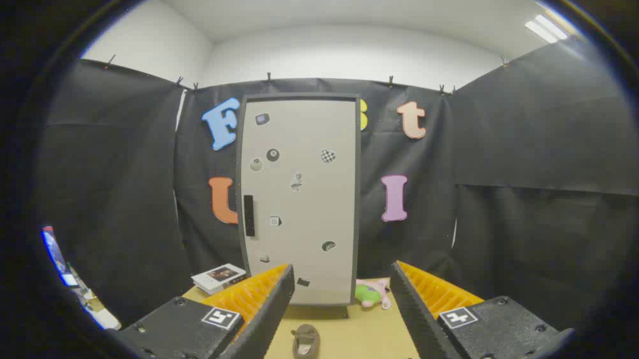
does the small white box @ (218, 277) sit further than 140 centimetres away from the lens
No.
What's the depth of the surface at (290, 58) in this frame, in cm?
133.3
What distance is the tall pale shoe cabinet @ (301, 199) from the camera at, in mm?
624
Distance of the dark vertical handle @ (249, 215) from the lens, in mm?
625
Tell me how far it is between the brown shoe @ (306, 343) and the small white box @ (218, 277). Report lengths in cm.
51.3
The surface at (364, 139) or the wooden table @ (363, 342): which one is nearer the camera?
wooden table @ (363, 342)
